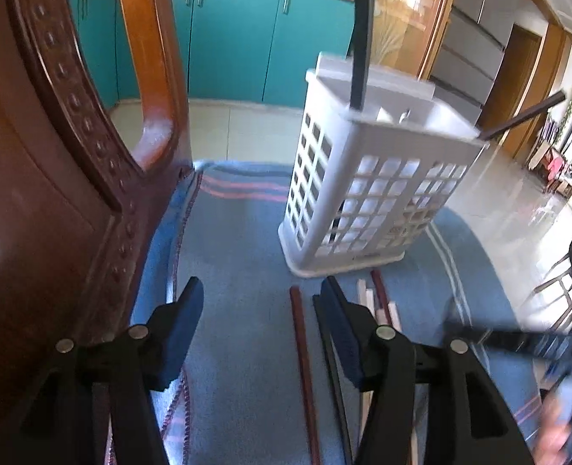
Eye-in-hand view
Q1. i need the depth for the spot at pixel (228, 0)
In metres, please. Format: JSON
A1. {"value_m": 0.858}

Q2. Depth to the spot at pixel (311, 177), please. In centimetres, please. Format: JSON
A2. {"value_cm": 17.9}

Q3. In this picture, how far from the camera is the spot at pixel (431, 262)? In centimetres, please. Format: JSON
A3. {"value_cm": 27.2}

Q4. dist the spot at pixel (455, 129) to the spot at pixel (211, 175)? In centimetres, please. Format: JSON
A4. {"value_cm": 25.2}

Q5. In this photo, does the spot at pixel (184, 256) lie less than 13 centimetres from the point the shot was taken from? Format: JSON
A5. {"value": false}

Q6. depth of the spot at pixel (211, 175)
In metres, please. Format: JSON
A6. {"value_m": 0.273}

